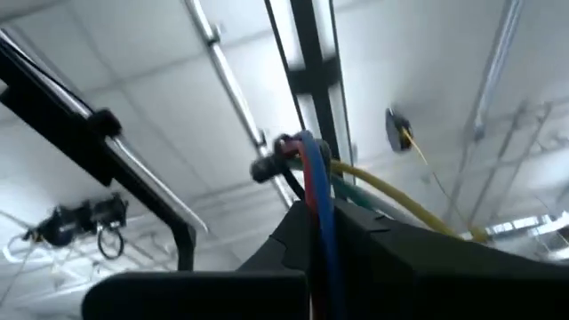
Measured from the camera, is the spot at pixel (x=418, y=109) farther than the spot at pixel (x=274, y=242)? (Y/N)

Y

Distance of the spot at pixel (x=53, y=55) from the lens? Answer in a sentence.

From where the picture was taken, the spot at pixel (x=53, y=55) is about 1.67 m away.

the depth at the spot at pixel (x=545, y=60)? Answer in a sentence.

The distance between the lens and the spot at pixel (x=545, y=60) is 2.20 m.

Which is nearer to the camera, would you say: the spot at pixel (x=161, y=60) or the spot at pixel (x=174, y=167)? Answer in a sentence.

Looking at the spot at pixel (x=161, y=60) and the spot at pixel (x=174, y=167), what sits nearer the lens is the spot at pixel (x=161, y=60).

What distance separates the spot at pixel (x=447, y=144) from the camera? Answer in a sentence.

The spot at pixel (x=447, y=144) has a depth from the camera of 2.71 m.

